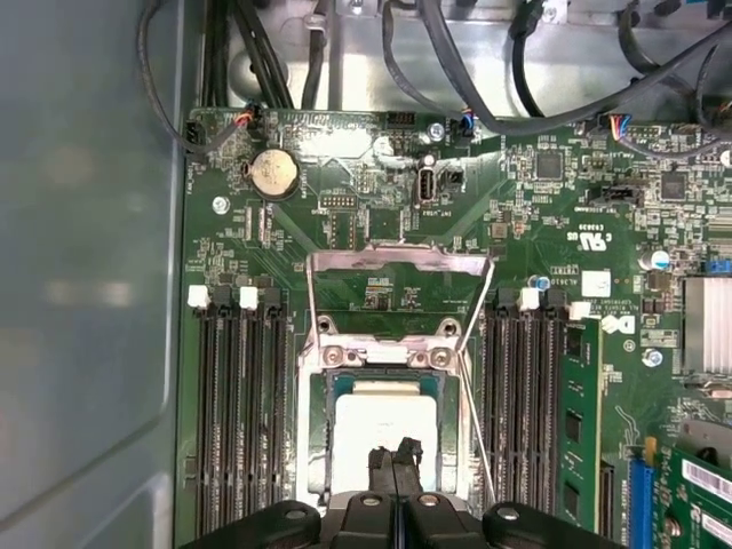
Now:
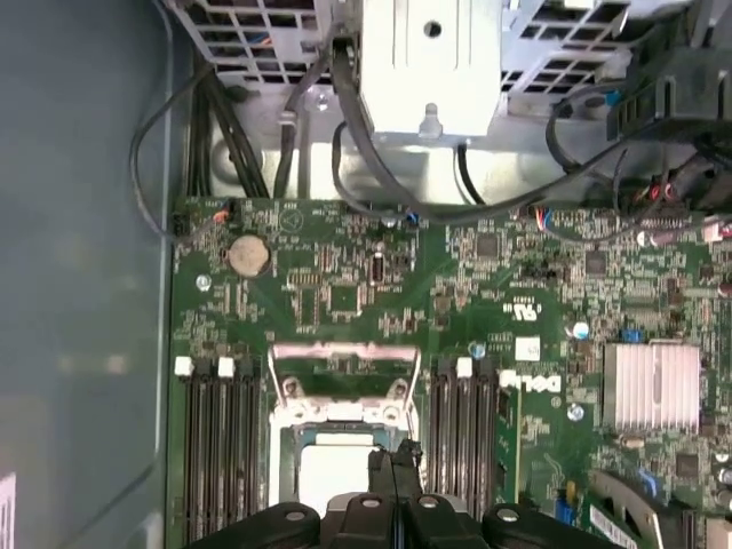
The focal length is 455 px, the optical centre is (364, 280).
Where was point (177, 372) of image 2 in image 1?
[191, 303]
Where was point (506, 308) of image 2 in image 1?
[570, 236]
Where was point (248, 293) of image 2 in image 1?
[273, 218]
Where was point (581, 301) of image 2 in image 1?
[657, 229]
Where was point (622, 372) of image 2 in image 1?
[711, 308]
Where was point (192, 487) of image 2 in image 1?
[207, 444]
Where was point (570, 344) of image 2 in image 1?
[644, 279]
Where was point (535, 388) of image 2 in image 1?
[605, 329]
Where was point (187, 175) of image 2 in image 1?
[201, 91]
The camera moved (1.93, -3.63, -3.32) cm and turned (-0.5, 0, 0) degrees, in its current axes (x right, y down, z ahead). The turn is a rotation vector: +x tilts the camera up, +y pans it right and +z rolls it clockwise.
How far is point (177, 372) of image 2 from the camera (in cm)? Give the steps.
Same point in image 1: (191, 303)
Lens distortion: small
With the camera's turn undone = (191, 303) rotated by (0.5, 0, 0) degrees = (191, 299)
Parallax in y = 299 - 372 = -73 px
Pixels from centre = 299 - 280 = 19 px
Depth = (focal length * move down - pixels from centre * move ahead) / parallax = (455 * (-3.63) - 19 * (-3.32)) / (-73) = (-1651.65 - (-63.08)) / (-73) = -1588.57 / (-73) = 21.8 cm
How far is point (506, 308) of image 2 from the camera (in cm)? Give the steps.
Same point in image 1: (570, 236)
Lens distortion: small
With the camera's turn undone = (570, 236) rotated by (0.5, 0, 0) degrees = (570, 232)
Parallax in y = 232 - 308 = -76 px
Pixels from centre = 232 - 280 = -48 px
Depth = (focal length * move down - pixels from centre * move ahead) / parallax = (455 * (-3.63) - (-48) * (-3.32)) / (-76) = (-1651.65 - 159.36) / (-76) = -1811.01 / (-76) = 23.8 cm
